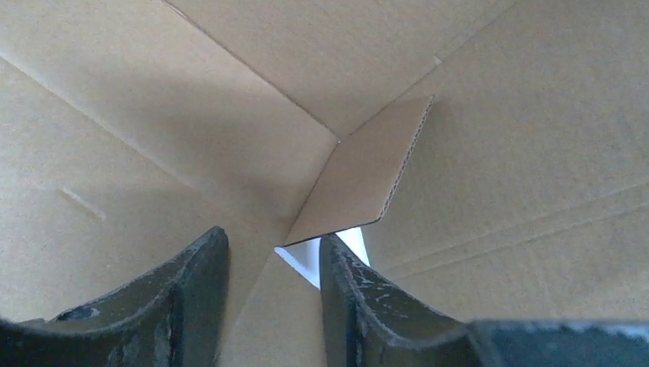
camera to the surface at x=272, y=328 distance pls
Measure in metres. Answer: About 0.212 m.
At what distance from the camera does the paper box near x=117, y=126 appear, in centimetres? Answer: It's roughly 20.3 cm from the lens.
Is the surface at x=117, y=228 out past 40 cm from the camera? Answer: No
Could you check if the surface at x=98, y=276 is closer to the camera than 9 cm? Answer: No
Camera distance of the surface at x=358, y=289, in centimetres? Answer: Close to 9.3 cm.
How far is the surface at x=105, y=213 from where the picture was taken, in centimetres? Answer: Somewhere near 18.8 cm.
